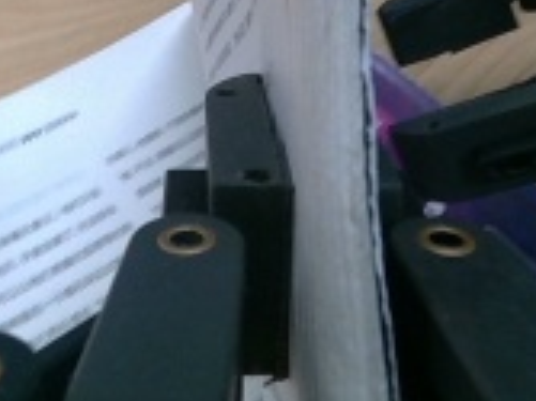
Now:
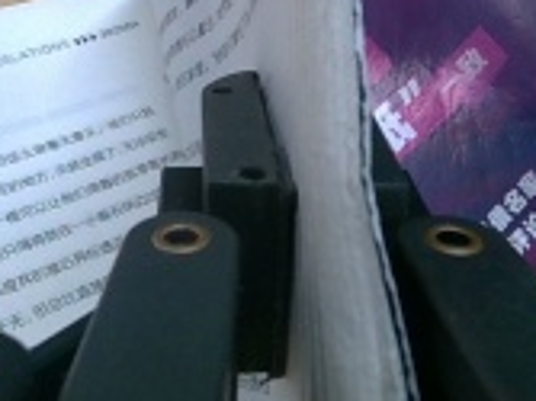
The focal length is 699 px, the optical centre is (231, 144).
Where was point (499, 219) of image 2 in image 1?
hidden
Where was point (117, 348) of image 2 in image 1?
on the gripper
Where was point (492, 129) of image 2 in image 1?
hidden
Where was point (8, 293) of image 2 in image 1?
out of view
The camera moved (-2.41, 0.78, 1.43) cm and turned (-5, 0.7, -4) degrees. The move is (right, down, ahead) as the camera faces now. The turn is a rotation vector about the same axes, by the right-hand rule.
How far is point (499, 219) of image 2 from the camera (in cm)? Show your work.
Same point in image 1: hidden, so can't triangulate
Estimated depth ~ 15.5 cm
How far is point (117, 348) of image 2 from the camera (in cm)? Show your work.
Same point in image 1: it moves with the camera, so can't triangulate
Estimated depth ~ 6.0 cm
